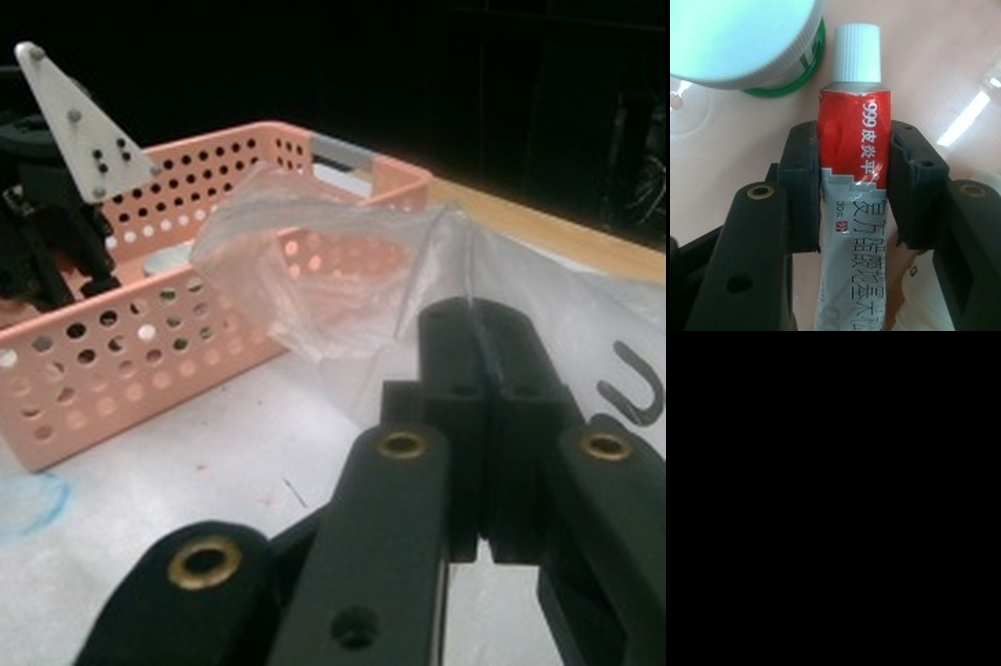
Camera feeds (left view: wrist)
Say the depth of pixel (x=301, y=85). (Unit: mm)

1236 millimetres.

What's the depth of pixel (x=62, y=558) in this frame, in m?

I'd estimate 0.275 metres.

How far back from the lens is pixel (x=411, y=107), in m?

Around 1.390 metres.

